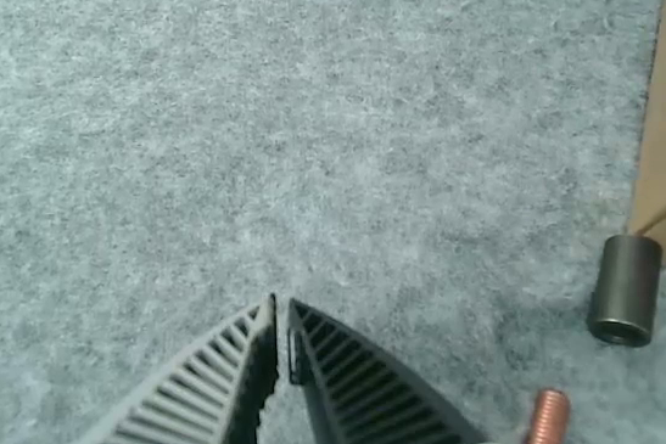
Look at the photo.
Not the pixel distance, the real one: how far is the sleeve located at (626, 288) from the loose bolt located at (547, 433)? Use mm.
54 millimeters

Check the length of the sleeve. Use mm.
36 millimeters

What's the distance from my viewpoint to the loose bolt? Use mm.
162 millimeters

